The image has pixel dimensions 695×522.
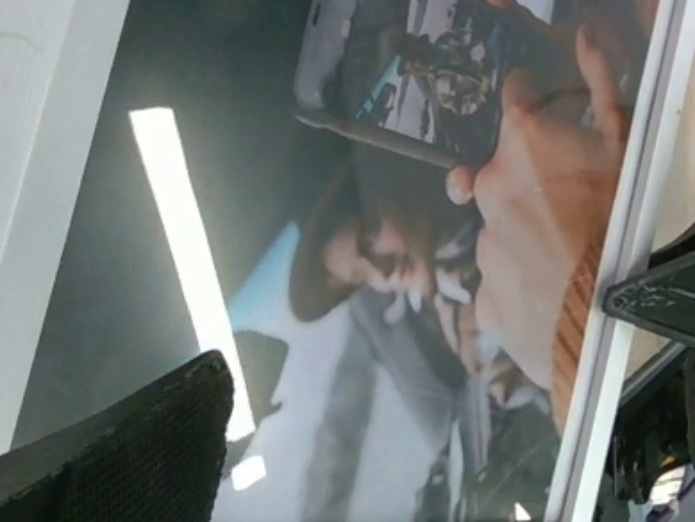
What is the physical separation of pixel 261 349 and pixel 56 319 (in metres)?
0.07

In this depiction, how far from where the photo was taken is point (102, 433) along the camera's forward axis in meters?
0.10

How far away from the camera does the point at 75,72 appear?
8.90 inches

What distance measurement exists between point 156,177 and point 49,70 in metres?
0.04

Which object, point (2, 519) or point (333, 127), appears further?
point (333, 127)

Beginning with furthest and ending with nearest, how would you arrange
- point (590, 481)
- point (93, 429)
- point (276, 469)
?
point (590, 481) > point (276, 469) > point (93, 429)

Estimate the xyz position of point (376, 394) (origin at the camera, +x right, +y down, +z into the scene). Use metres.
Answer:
(0.012, 0.053, 0.307)

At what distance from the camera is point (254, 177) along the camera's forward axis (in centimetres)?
26.5

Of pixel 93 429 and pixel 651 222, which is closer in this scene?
pixel 93 429

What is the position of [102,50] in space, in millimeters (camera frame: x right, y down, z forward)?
(-68, -59, 230)

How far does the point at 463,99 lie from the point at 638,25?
0.14 m

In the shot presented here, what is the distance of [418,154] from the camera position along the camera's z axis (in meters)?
0.31

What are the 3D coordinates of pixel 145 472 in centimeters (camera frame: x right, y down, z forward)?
(-2.7, 2.9, 11.0)

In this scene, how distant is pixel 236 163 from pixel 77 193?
5.1 cm

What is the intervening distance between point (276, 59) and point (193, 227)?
0.06m

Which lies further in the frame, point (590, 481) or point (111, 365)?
point (590, 481)

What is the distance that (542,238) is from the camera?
1.190ft

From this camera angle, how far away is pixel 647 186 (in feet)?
1.33

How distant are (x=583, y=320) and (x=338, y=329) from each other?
0.529 ft

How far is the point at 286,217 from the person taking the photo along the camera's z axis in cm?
27.4

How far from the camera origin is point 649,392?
0.54 metres

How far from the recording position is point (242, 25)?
0.26 m

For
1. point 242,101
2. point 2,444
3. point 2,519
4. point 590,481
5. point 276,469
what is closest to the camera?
point 2,519
